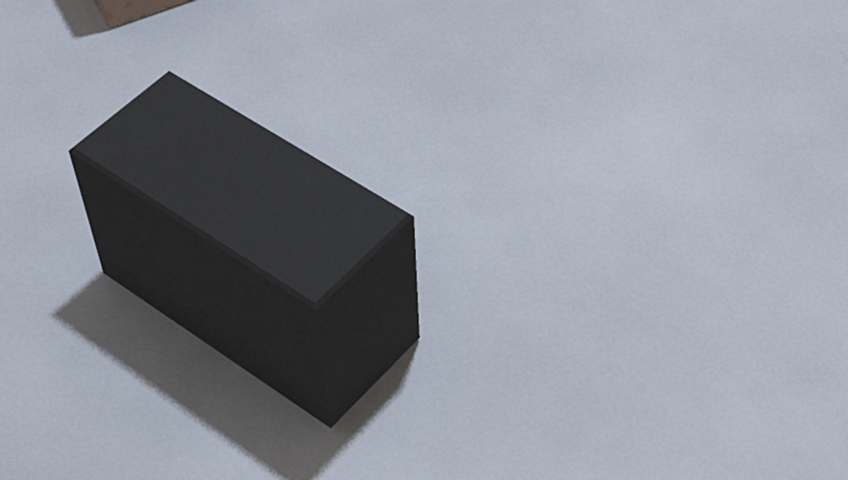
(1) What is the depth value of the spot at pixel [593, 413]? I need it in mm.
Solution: 322
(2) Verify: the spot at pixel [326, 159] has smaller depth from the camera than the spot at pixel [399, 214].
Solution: nope
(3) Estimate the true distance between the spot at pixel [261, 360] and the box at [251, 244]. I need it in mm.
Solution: 31
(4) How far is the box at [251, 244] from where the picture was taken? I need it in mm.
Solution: 300
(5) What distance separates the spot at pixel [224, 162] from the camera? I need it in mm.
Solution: 314
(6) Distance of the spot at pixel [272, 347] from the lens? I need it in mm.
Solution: 314
